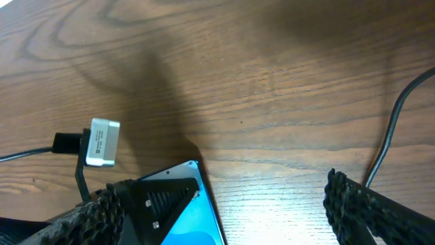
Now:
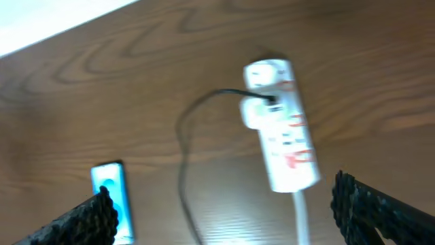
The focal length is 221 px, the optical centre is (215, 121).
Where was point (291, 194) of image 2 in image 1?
out of view
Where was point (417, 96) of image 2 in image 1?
out of view
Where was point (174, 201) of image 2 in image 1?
hidden
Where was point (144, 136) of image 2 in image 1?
[278, 112]
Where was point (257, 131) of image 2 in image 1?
out of view
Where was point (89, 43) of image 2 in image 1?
out of view
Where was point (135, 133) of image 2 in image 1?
[259, 106]
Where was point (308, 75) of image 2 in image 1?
out of view
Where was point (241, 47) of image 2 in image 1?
out of view
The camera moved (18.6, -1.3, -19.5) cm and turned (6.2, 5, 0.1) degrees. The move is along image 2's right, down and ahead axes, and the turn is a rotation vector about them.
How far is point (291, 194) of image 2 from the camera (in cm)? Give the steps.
Same point in image 1: out of view, so can't triangulate
Depth by eye ≈ 34.8 cm
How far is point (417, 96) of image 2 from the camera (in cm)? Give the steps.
Same point in image 1: out of view, so can't triangulate
Depth by eye ≈ 31.1 cm
